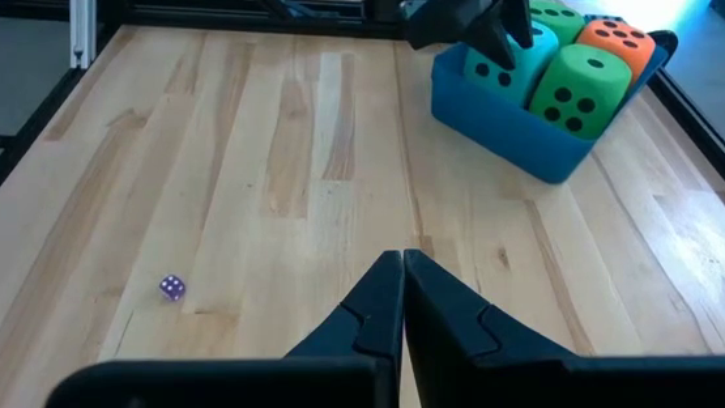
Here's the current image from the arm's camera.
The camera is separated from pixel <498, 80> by 47.1 cm.
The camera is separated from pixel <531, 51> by 44.3 cm.
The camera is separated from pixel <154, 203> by 38.0 cm.
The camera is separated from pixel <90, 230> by 35.5 cm.
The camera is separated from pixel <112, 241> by 35.0 cm.
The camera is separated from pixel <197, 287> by 32.9 cm.
